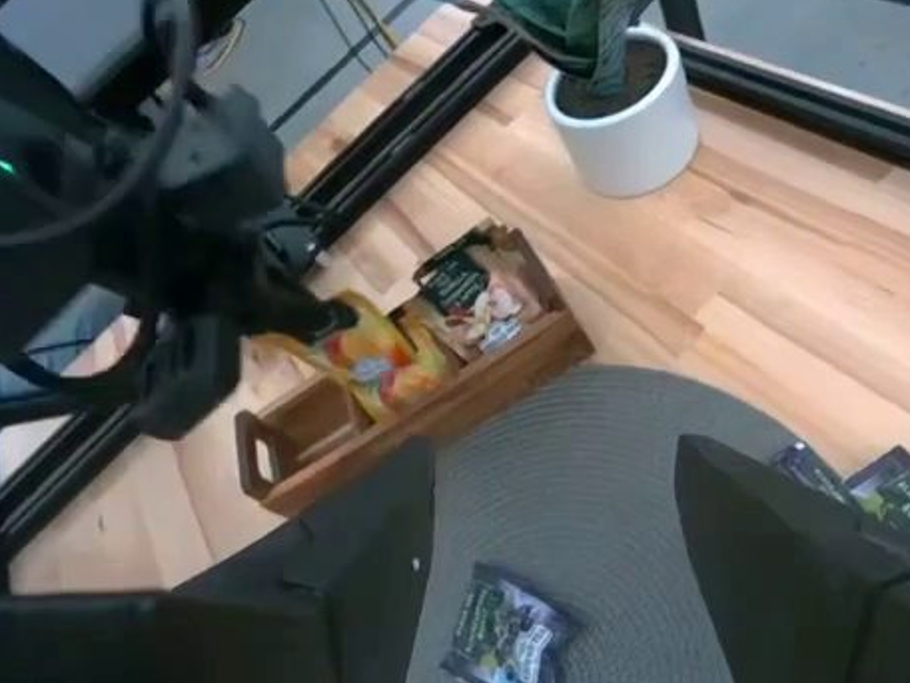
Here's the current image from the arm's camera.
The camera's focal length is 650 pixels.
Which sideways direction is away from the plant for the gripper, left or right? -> left
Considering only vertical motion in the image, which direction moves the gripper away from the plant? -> down
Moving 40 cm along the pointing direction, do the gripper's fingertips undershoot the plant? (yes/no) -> No
